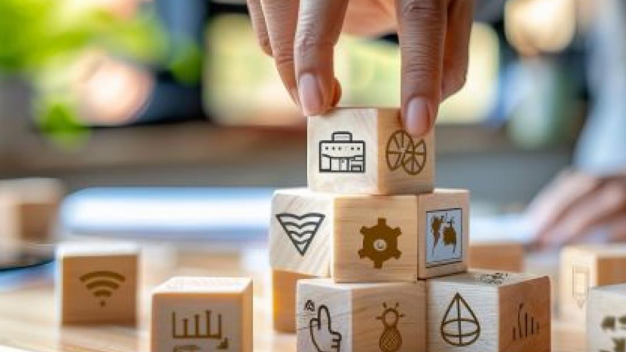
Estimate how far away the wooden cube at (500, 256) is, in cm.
70.4
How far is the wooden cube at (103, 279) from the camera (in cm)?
66.0
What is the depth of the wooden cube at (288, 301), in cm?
64.0
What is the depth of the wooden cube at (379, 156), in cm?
61.1
